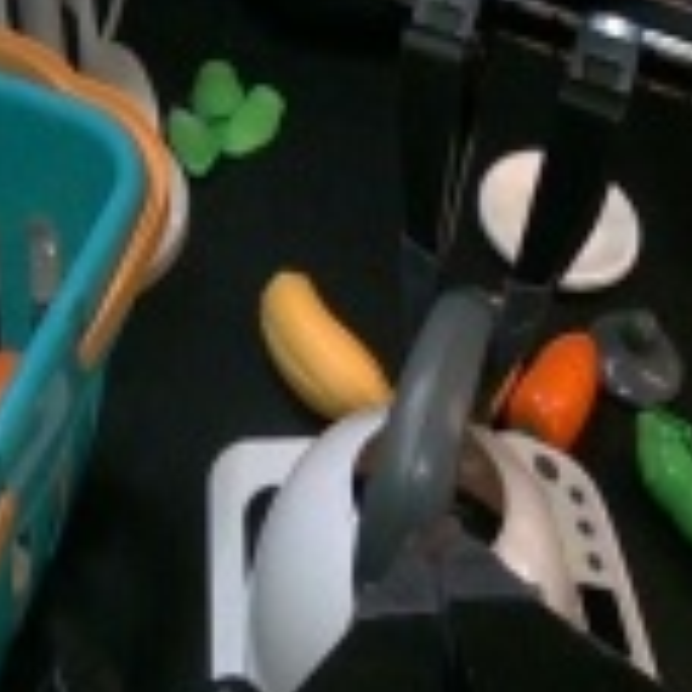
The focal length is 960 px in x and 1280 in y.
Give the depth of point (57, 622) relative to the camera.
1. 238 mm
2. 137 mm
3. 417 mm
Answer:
3.
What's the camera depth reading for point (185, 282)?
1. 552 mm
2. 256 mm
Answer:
1.
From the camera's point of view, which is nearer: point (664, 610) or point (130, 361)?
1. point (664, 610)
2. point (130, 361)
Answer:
1.
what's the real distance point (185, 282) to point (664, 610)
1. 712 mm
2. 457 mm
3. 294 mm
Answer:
3.
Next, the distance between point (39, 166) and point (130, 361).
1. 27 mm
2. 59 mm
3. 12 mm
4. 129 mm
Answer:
4.
